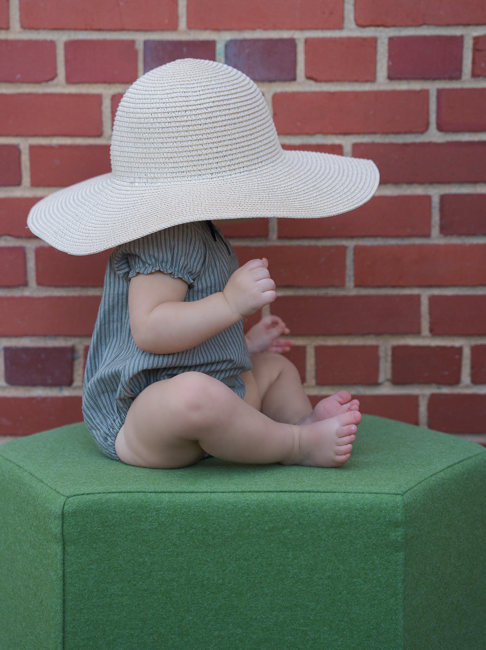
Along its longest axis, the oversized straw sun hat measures 1.2ft.
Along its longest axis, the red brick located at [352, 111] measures 0.7ft.
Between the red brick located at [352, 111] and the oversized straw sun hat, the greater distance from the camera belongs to the red brick.
